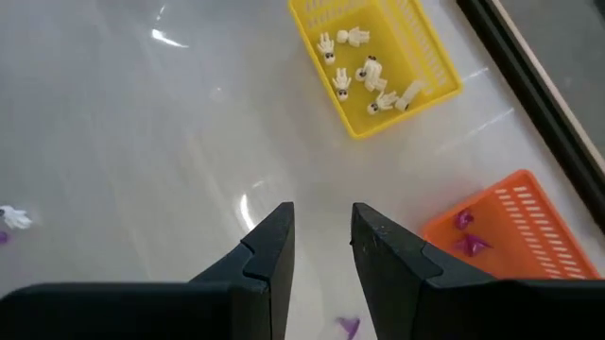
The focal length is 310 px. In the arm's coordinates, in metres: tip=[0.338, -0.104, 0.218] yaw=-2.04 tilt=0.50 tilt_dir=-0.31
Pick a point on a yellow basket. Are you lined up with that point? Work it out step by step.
Yellow basket: at (372, 61)
Where the gripper would land: (328, 213)
Gap right in the picture ~ 0.046 m
Gap up in the picture ~ 0.157 m
Picture right, in the arm's axes = (cos(yaw), sin(yaw)) = (cos(-2.04), sin(-2.04)) = (-0.452, -0.892)
Picture up, in the arm's axes = (-sin(yaw), cos(yaw)) = (0.892, -0.452)
Move = gap right * picture right + gap up * picture up = 0.046 * (-0.452, -0.892) + 0.157 * (0.892, -0.452) = (0.119, -0.112) m
New position = tip + move = (0.338, -0.104) + (0.119, -0.112) = (0.457, -0.216) m
Length of the move = sqrt(0.119**2 + (-0.112)**2) = 0.163 m
Lined up (within 0.02 m)? 0.163 >= 0.02, so no
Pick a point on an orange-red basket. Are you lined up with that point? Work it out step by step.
Orange-red basket: at (511, 227)
Where the gripper would land: (328, 213)
Gap right in the picture ~ 0.188 m
Gap up in the picture ~ -0.012 m
Picture right, in the arm's axes = (cos(yaw), sin(yaw)) = (cos(-2.04), sin(-2.04)) = (-0.452, -0.892)
Picture up, in the arm's axes = (-sin(yaw), cos(yaw)) = (0.892, -0.452)
Move = gap right * picture right + gap up * picture up = 0.188 * (-0.452, -0.892) + (-0.012) * (0.892, -0.452) = (-0.096, -0.162) m
New position = tip + move = (0.338, -0.104) + (-0.096, -0.162) = (0.242, -0.266) m
Length of the move = sqrt((-0.096)**2 + (-0.162)**2) = 0.188 m
Lined up (within 0.02 m)? 0.188 >= 0.02, so no
